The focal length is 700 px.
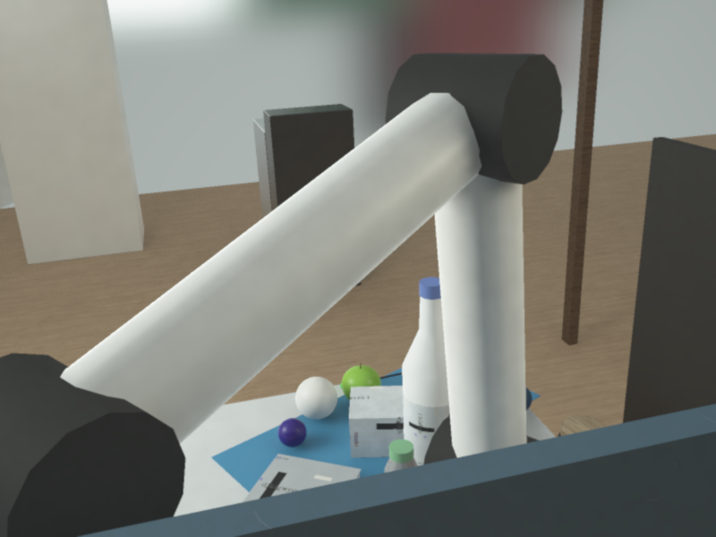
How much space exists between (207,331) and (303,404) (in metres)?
0.70

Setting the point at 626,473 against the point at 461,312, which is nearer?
the point at 626,473

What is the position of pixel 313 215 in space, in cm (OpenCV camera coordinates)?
(-2.9, -3.5, 45.5)

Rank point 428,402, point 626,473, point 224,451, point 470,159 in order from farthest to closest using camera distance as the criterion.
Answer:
1. point 224,451
2. point 428,402
3. point 470,159
4. point 626,473

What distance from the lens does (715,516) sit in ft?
1.17

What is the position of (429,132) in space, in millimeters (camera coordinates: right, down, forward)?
(52, -98, 506)

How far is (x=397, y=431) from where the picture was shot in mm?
997

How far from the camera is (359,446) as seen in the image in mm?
1007

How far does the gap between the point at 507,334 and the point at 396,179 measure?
0.21 meters

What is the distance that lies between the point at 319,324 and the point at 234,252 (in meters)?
2.54

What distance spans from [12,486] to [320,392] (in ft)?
2.53

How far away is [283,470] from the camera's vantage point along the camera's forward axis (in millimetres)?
965

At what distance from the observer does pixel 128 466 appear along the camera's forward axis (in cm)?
36.2

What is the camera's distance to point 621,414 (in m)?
2.23

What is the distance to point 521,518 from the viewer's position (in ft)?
1.05

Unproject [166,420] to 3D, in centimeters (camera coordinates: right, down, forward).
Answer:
(-10.7, 8.4, 38.8)

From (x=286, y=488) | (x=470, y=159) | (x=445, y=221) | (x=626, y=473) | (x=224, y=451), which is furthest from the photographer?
(x=224, y=451)

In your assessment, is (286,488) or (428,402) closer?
(428,402)

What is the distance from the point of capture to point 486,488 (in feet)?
1.01

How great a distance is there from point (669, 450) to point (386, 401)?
2.342 feet

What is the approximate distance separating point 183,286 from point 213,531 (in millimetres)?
175

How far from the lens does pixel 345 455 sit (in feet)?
3.35
